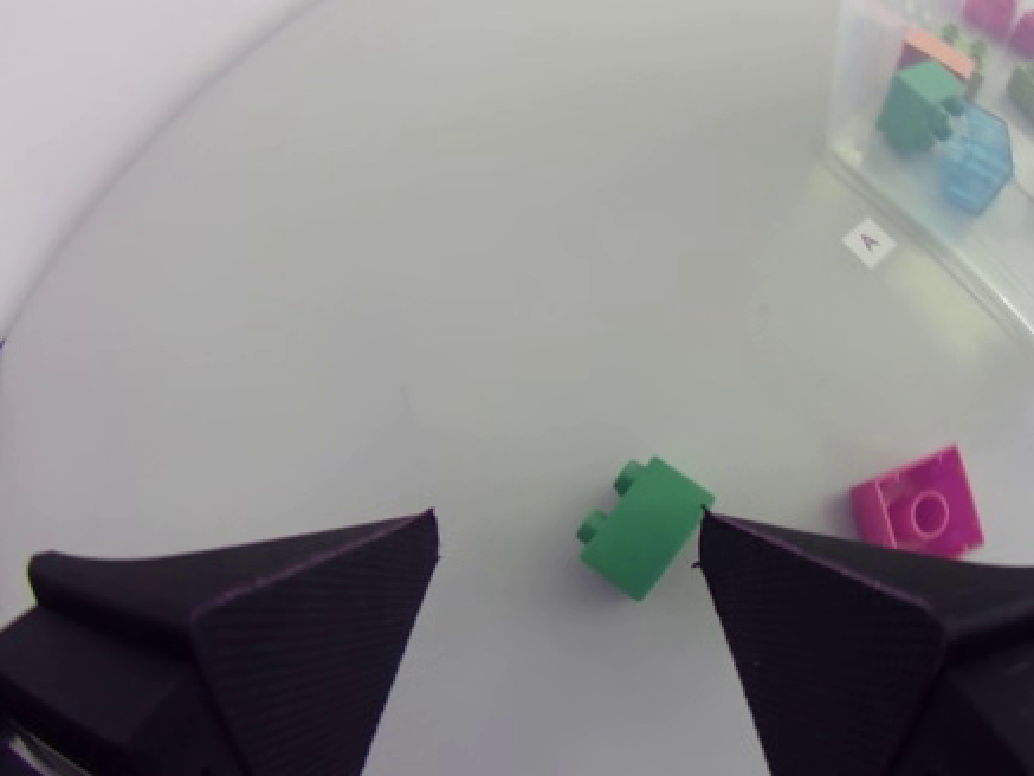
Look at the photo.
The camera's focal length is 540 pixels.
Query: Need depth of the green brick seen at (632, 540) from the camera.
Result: 12.6 centimetres from the camera.
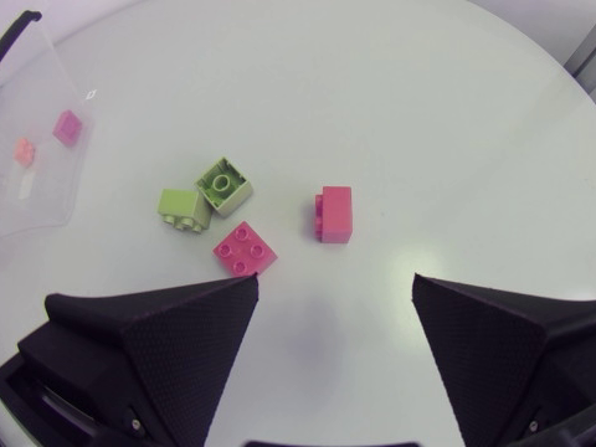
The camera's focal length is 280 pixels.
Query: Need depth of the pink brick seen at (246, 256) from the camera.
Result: 17.9 centimetres from the camera.
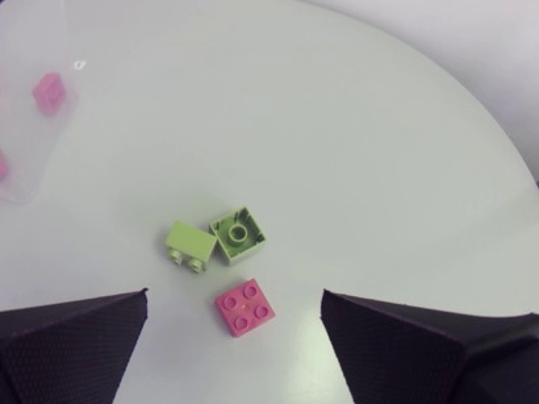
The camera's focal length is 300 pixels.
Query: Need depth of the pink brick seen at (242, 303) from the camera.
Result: 20.1 centimetres from the camera.
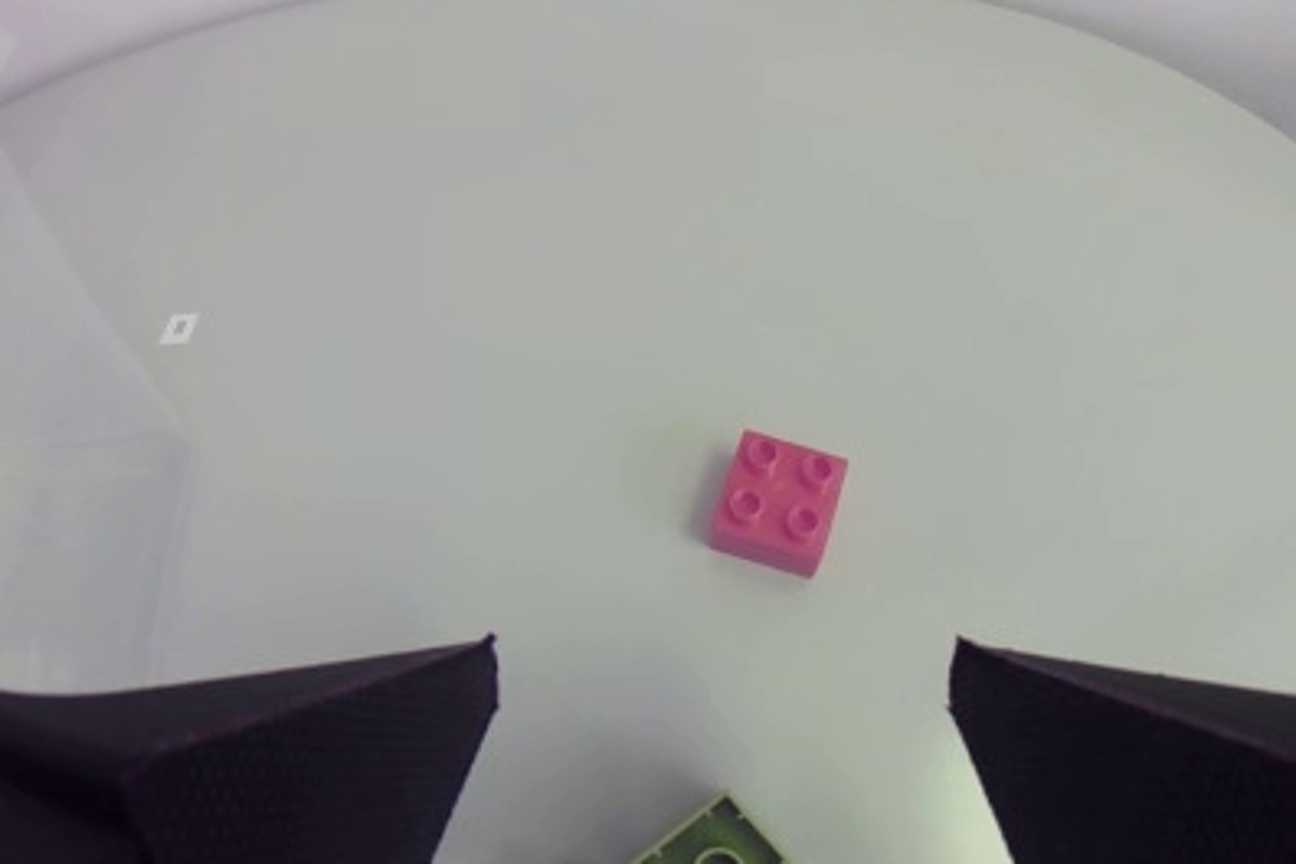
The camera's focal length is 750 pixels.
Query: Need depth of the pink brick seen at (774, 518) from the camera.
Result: 20.3 centimetres from the camera.
